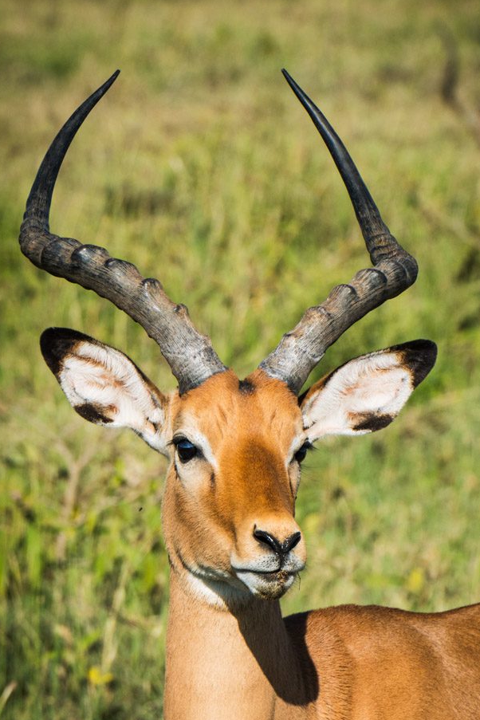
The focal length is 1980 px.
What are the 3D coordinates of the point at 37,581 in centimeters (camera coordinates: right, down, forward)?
(-87, 95, 845)

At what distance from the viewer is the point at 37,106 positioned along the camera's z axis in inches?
934

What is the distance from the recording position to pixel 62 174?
19159 mm

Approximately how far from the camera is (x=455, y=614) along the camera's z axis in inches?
257

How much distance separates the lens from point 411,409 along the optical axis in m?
11.7

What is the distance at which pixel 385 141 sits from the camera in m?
21.8

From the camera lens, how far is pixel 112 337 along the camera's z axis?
1246cm

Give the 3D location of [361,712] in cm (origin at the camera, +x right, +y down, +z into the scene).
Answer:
(35, 102, 574)

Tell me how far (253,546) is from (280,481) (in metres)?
0.37

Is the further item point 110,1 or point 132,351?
point 110,1

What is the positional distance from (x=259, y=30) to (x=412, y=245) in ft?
56.1

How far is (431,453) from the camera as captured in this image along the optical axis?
1118cm

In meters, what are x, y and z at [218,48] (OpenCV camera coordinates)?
(-0.31, -4.59, 29.25)

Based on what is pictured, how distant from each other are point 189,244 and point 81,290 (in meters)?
1.11

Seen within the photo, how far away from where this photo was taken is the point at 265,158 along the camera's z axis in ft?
56.2

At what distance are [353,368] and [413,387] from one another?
0.26m

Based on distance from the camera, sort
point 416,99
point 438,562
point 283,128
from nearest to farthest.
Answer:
point 438,562, point 283,128, point 416,99

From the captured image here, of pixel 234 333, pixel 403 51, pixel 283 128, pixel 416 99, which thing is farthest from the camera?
pixel 403 51

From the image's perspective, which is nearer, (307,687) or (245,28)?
(307,687)

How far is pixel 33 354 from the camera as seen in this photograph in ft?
40.2

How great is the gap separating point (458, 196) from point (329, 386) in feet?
36.3

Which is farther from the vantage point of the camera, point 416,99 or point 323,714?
point 416,99

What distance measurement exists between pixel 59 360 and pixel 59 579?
273 centimetres
